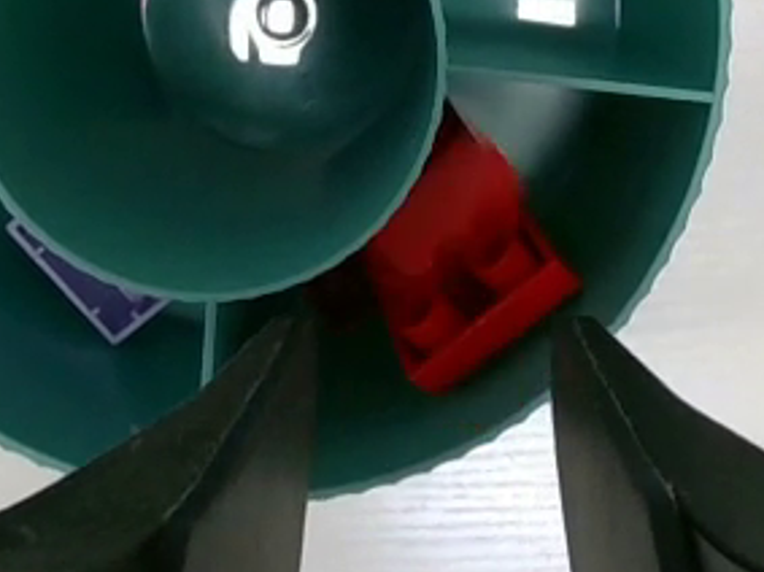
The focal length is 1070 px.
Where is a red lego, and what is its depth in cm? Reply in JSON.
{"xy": [465, 271], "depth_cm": 18.2}
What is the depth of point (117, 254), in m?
0.14
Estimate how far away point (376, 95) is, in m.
0.22
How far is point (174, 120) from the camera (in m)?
0.22
